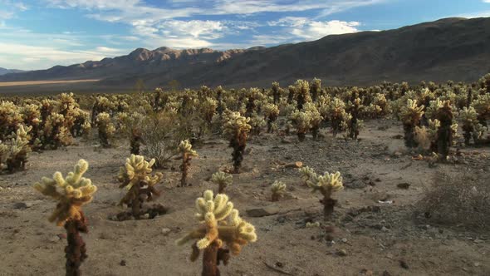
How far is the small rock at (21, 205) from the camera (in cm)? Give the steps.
Opposite edges: (13, 207), (29, 206)
Actual size: about 34.2 cm
Size in the image = sqrt((29 - 13)^2 + (207 - 206)^2) = 16 px
Focal length: about 390 px
Distance from the camera = focal length * actual size / size in the image = 390 * 34.2 / 16 = 833.6 cm
